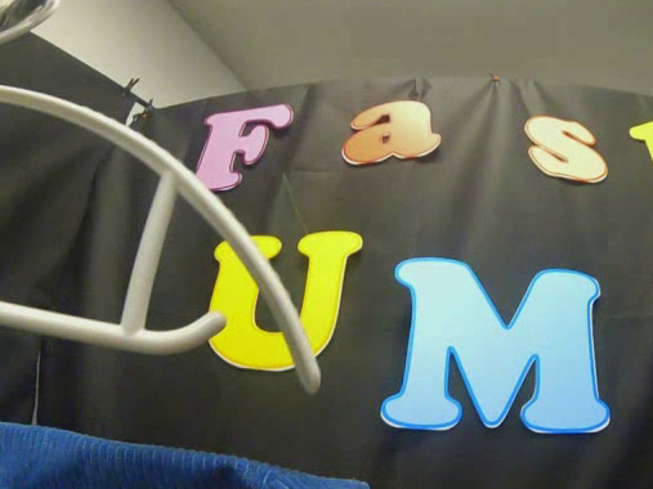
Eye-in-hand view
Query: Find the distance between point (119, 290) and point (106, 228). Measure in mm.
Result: Approximately 218 mm
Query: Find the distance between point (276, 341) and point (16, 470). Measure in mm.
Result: Approximately 583 mm
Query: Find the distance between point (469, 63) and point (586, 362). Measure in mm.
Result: Approximately 2487 mm
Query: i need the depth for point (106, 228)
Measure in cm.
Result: Approximately 98.5 cm
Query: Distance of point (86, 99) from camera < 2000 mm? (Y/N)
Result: Y
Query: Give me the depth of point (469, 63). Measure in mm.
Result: Approximately 2360 mm
